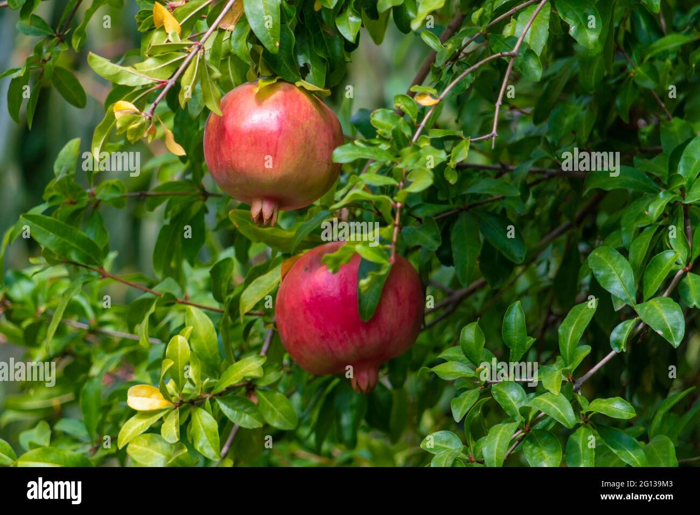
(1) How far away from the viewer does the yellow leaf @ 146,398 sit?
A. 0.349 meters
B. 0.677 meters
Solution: B.
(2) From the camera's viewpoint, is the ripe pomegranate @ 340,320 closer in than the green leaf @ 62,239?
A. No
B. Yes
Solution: B.
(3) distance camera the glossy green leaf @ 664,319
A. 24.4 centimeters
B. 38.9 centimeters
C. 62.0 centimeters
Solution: C.
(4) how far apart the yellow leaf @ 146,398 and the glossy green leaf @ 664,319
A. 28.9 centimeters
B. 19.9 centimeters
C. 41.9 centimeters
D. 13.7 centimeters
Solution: A.
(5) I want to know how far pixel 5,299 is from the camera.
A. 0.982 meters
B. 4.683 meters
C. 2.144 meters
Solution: A.
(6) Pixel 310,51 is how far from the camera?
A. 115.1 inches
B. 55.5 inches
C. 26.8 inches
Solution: C.
